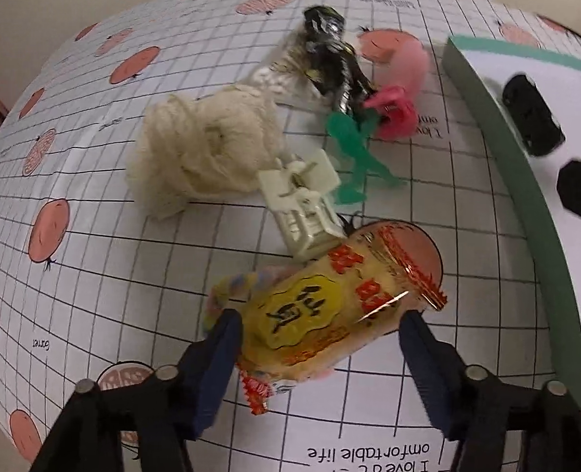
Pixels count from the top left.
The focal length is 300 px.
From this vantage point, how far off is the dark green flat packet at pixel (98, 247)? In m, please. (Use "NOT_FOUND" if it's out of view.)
NOT_FOUND
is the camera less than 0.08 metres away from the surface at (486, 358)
No.
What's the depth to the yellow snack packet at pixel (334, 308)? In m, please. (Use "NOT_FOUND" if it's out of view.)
0.117
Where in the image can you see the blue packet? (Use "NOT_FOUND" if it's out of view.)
NOT_FOUND
